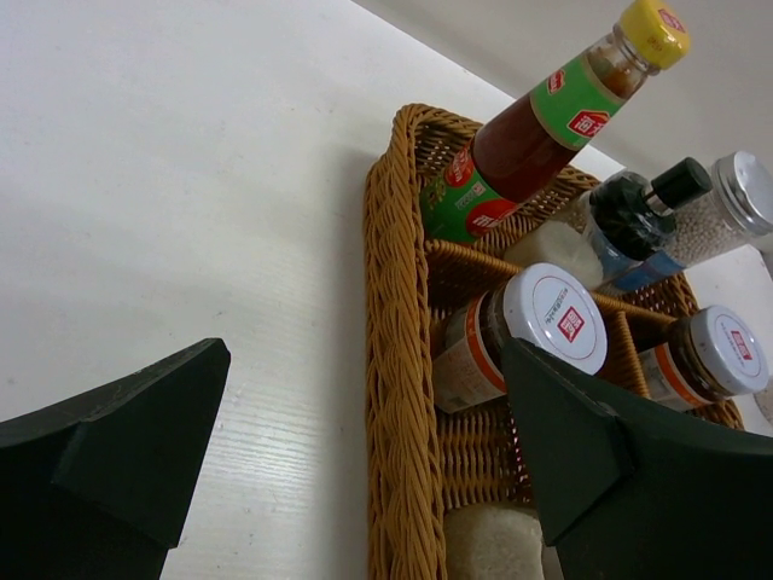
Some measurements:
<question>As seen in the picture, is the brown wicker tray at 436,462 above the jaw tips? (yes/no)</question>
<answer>No.</answer>
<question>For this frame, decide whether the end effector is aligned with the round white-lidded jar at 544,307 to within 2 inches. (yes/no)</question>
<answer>No.</answer>
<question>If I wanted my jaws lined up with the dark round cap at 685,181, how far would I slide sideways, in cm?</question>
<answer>Right: 18.8 centimeters.</answer>
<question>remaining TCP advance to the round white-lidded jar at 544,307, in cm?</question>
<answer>5.8 centimeters.</answer>
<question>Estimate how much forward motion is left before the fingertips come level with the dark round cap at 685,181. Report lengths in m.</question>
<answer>0.147 meters.</answer>
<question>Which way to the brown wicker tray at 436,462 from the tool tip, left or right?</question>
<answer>Right.</answer>
